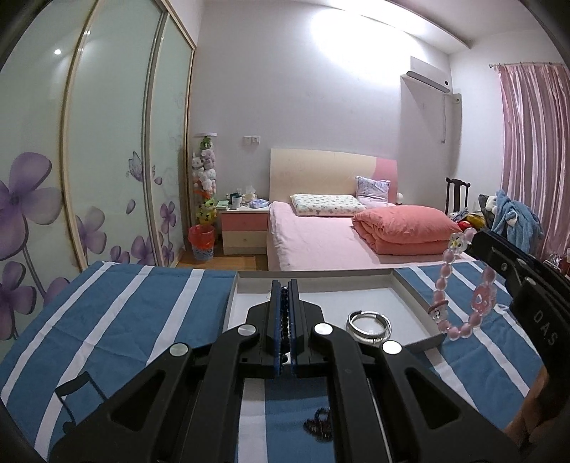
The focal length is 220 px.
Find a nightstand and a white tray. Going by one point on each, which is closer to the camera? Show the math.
Nightstand: pixel (244, 225), depth ≈ 200.8 cm
White tray: pixel (341, 293), depth ≈ 39.6 cm
Depths: 39.6 < 200.8
Closer: white tray
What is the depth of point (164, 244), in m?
1.602
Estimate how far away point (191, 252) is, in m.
2.093
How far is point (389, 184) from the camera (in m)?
2.276
